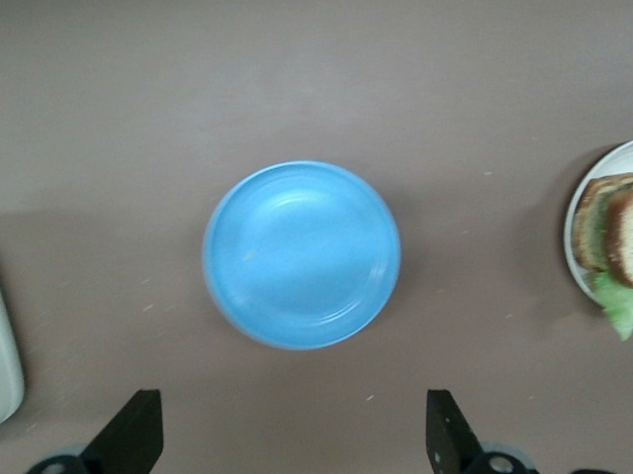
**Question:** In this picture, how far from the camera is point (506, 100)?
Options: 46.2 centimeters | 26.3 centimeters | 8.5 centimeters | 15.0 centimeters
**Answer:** 46.2 centimeters

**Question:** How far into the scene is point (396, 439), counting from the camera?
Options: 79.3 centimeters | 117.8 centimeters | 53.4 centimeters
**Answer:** 53.4 centimeters

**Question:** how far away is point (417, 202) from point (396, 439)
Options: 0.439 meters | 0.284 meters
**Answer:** 0.284 meters

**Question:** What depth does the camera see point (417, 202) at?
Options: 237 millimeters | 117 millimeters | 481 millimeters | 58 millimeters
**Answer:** 481 millimeters

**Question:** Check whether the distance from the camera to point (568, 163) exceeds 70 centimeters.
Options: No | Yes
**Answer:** No

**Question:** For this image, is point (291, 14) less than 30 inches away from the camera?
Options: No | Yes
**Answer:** Yes

